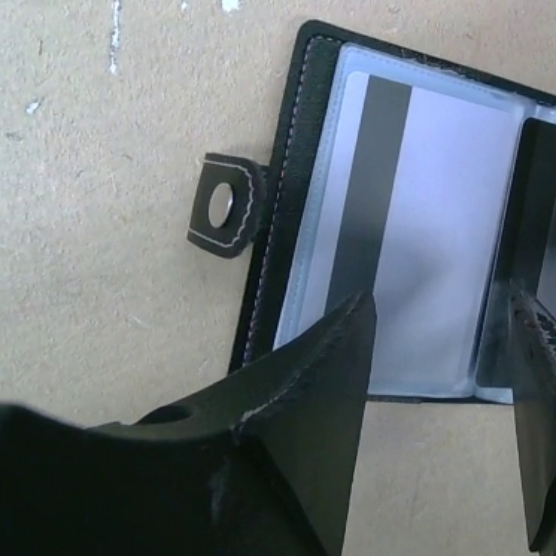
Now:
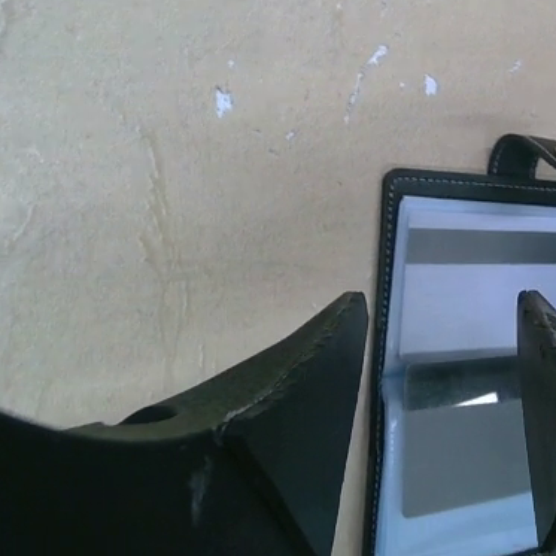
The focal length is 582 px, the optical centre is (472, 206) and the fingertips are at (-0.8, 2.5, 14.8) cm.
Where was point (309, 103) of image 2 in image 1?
[48, 58]
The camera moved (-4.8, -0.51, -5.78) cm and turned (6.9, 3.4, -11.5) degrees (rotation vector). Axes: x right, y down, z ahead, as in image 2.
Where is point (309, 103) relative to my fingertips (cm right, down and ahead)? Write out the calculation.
Match in image 1: (48, 58)
Lens distortion: small
With the camera's turn undone = (48, 58) rotated by (-6.9, -3.4, 11.5) degrees = (40, 40)
Shift in x = 40 − 309 = -269 px
Pixels from centre = 40 − 472 = -432 px
Depth = (focal length × move right − pixels from centre × move ahead) ÷ shift = (582 × (-4.8) − (-432) × (-5.78)) ÷ (-269) = (-2793.6 − 2496.96) ÷ (-269) = -5290.56 ÷ (-269) = 19.7 cm
Right of the camera = (x − centre x) × depth ÷ focal length = (309 − 472) × 19.7 ÷ 582 = -5.5 cm
Down from the camera = (y − centre y) × depth ÷ focal length = (103 − 206) × 19.7 ÷ 582 = -3.5 cm
Offset = (right, down, depth) − fingertips = (-5.5, -3.5, 19.7) − (-0.8, 2.5, 14.8) = (-4.7, -6.0, 4.9) cm
Is that point where the fingertips would close? no
